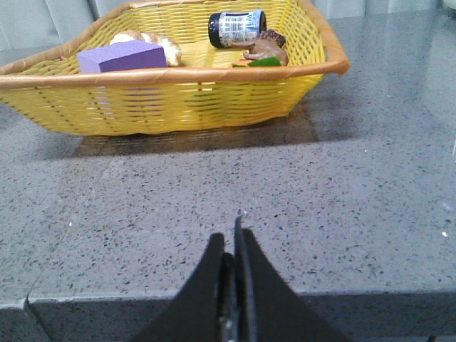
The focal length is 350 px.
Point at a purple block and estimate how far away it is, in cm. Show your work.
Position in the image: (135, 53)
Edge pixels: (78, 59), (163, 52)
Size in pixels = sqrt((163 - 78)**2 + (59 - 52)**2) = 85 px
Actual size ~ 7.5 cm
Distance from the camera = focal length * actual size / size in pixels = 350 * 7.5 / 85 = 30.9 cm
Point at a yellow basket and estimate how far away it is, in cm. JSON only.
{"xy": [203, 94], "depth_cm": 26.6}
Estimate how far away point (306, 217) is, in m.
0.22
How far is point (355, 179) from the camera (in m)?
0.25
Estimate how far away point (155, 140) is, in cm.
32.4
